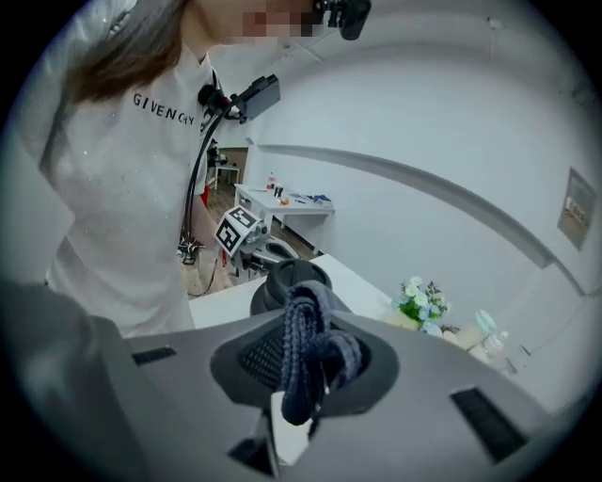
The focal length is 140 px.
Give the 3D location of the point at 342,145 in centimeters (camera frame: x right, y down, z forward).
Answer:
(43.9, -110.9, 147.2)

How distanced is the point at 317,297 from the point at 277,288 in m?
0.11

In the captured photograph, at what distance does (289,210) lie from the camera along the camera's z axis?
1339mm

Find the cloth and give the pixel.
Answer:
(315, 354)

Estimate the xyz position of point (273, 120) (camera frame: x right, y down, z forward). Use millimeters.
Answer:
(-668, -2452, 2376)

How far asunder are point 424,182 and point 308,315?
5.258 feet

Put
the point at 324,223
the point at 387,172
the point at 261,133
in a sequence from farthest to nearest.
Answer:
the point at 261,133, the point at 324,223, the point at 387,172

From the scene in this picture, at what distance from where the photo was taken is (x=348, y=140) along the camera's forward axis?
141.0 centimetres

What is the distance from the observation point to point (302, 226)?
234.3 cm

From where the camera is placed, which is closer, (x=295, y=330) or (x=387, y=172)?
(x=295, y=330)

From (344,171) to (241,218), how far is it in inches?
68.01

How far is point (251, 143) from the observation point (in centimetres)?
316.3

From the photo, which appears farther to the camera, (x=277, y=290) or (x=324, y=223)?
(x=324, y=223)

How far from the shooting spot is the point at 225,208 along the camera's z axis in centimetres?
278.3

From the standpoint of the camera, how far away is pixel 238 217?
0.866 ft

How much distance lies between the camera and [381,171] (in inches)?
52.78

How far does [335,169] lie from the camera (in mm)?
1752

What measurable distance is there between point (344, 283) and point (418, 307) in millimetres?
283
